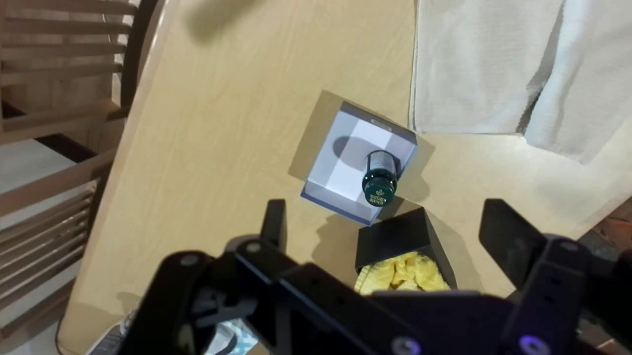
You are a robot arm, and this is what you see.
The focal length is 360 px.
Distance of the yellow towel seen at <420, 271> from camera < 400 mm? no
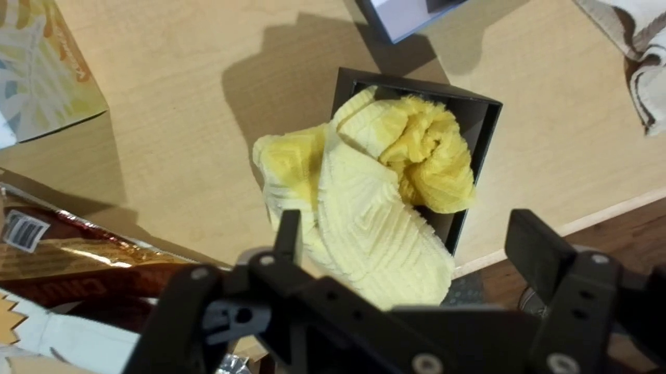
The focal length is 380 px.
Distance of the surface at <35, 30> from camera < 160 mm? no
